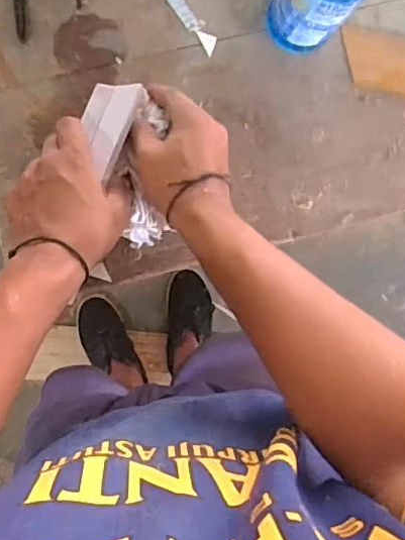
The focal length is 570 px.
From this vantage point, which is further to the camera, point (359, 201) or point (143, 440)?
point (359, 201)

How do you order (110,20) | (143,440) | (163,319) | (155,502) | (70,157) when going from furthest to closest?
(163,319), (110,20), (70,157), (143,440), (155,502)

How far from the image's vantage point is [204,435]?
15.02 inches

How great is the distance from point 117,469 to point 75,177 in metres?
0.204

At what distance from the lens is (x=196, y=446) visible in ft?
1.185

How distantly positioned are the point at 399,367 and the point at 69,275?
21.6 cm

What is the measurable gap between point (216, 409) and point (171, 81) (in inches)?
11.58

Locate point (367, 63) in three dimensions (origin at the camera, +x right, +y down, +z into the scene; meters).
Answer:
(0.156, -0.198, 0.544)

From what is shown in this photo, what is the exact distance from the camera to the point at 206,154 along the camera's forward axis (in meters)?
0.441

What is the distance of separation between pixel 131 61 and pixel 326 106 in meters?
0.188

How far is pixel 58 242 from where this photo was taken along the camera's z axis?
0.392 metres

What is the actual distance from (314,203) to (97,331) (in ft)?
2.747

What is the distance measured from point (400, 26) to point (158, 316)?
2.817 ft

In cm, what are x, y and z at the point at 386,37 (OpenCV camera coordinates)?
(17.5, -22.3, 54.7)

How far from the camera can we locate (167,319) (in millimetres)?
1281

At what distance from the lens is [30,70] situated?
1.640ft

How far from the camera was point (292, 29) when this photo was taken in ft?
1.594

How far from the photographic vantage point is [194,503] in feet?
0.998

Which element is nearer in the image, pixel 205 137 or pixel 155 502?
pixel 155 502

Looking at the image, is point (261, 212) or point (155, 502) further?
point (261, 212)

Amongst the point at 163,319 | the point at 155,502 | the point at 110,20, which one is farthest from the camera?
the point at 163,319

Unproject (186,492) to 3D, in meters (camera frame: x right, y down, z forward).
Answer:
(-0.009, 0.119, 0.309)

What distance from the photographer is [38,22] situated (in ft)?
1.629
